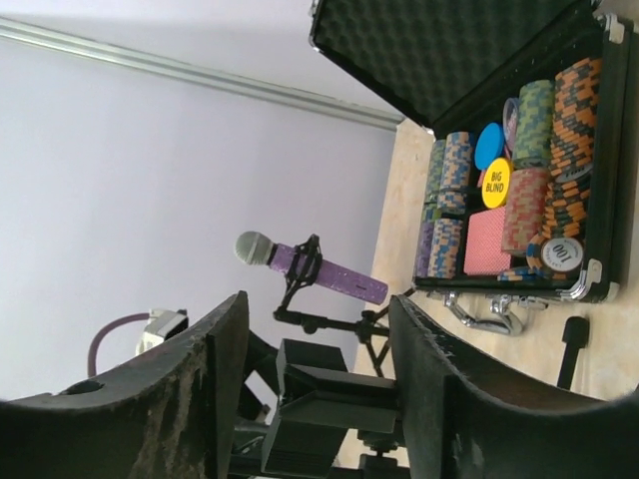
> Is pixel <283, 310> out past 1.4 metres from the camera?
no
> In terms of distance to the camera, which is greater: pixel <515, 38> or pixel <93, 199>?
pixel <93, 199>
> Find the depth of pixel <534, 272>. Answer in m.
0.33 metres
